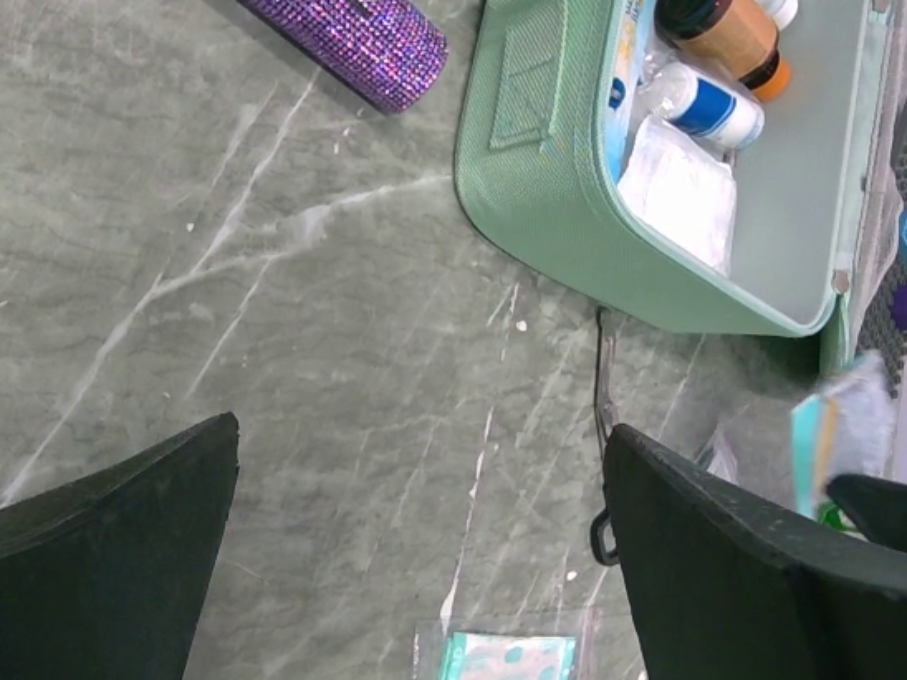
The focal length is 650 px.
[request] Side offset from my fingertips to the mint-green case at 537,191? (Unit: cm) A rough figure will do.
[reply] 4 cm right, more or less.
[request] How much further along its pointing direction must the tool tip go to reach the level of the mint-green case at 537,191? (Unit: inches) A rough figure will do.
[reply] It's 5 in.
